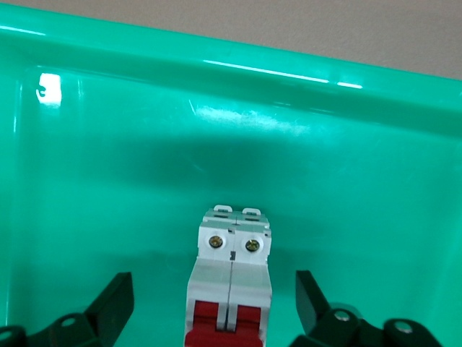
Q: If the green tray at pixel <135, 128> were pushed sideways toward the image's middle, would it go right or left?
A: Right
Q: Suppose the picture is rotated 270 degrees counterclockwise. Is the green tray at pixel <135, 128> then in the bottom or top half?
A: Top
